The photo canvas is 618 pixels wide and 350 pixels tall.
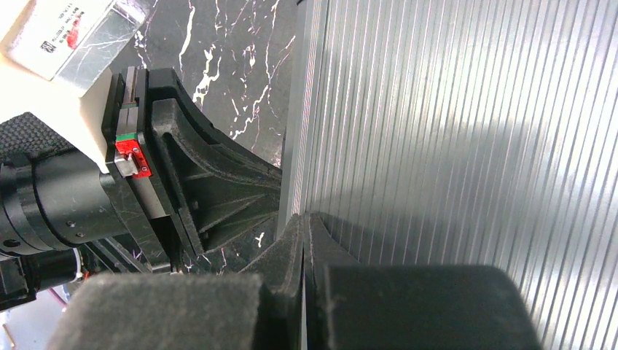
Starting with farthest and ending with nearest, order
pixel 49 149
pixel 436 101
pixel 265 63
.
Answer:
pixel 265 63
pixel 49 149
pixel 436 101

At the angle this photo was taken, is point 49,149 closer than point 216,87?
Yes

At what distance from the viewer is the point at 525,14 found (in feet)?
0.357

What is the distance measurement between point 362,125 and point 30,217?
0.506 ft

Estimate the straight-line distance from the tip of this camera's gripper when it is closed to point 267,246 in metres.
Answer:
0.159

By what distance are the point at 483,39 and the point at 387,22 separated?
0.123 ft

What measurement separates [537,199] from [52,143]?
0.207 metres

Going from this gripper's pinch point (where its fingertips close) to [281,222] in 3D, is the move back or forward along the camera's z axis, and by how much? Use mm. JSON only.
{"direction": "forward", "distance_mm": 19}

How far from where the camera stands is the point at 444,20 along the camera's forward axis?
0.120m

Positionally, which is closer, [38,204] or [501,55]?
[501,55]

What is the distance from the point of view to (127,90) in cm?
15.3

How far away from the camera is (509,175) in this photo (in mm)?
116

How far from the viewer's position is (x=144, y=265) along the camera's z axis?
0.398 meters

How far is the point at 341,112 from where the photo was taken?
0.143 m

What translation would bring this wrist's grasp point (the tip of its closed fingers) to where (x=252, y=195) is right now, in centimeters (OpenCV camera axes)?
(-3.3, -0.8, 4.4)

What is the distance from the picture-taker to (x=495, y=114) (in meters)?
0.116

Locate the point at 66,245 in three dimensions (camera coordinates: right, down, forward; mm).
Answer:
(-122, 34, 157)

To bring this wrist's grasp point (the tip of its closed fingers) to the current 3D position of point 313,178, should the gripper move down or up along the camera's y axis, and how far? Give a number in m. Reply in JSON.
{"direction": "up", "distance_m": 0.019}

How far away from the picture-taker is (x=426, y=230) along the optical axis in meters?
0.130

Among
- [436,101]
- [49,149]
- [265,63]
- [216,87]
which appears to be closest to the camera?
[436,101]

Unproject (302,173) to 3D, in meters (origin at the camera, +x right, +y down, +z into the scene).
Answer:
(-0.003, -0.002, 0.157)

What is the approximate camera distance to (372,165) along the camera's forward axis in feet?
0.455

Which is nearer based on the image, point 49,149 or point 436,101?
point 436,101

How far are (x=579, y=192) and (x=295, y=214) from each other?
10.5 cm

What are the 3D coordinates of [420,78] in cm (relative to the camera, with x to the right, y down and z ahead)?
(4.4, -4.0, 12.6)

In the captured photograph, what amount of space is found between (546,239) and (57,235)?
0.693 feet

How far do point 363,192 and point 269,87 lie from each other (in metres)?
0.172
